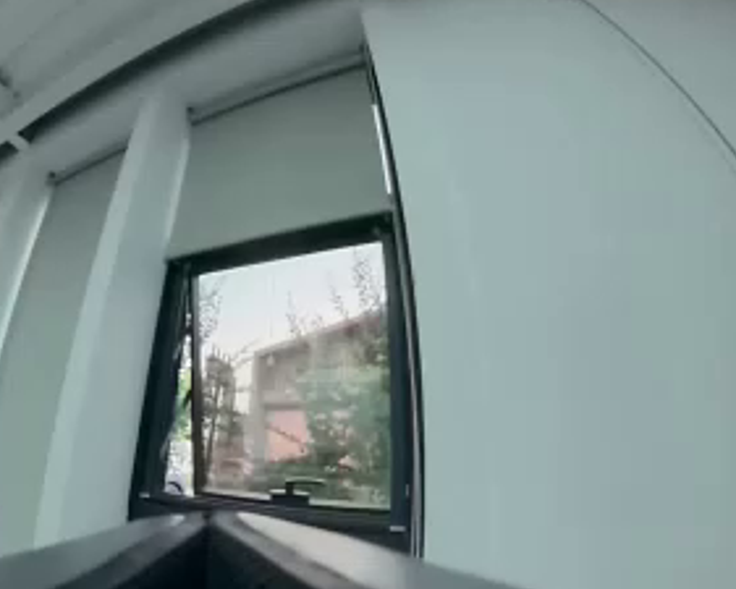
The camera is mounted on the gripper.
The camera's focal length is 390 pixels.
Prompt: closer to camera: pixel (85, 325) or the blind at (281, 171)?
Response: Pixel (85, 325).

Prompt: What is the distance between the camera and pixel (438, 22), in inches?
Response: 42.3 in.

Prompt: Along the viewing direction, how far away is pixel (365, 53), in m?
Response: 1.340 m.

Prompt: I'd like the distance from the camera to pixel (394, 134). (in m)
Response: 0.901 m.

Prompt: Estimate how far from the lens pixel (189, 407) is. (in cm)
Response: 115.4 cm.

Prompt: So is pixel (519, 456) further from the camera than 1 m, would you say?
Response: No.

